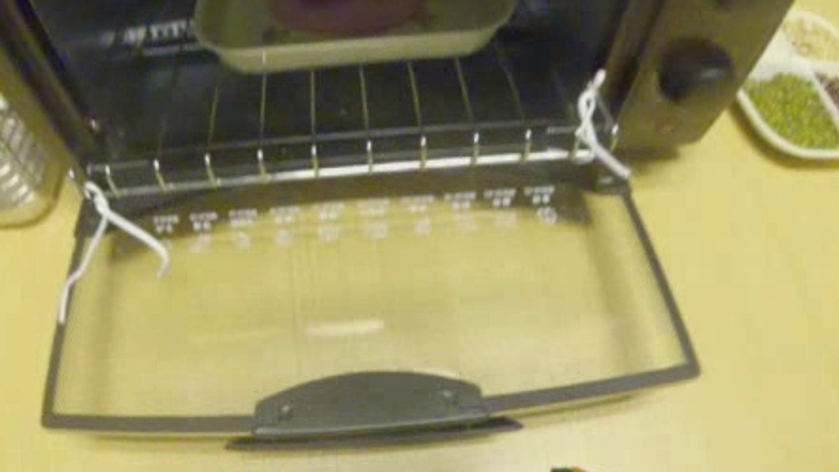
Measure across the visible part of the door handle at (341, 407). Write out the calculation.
Real size ≈ 8.7 cm
Opposite edges: (256, 410), (485, 403)
Size in pixels = sqrt((485 - 256)^2 + (410 - 403)^2) = 229 px
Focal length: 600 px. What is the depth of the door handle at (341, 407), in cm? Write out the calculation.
Depth = focal length * real size / size in pixels = 600 * 8.7 / 229 = 22.8 cm
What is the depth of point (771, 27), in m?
0.221
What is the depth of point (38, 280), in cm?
28.9
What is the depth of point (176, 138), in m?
0.305
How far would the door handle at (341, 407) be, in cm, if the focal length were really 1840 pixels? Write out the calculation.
Depth = focal length * real size / size in pixels = 1840 * 8.7 / 229 = 69.9 cm
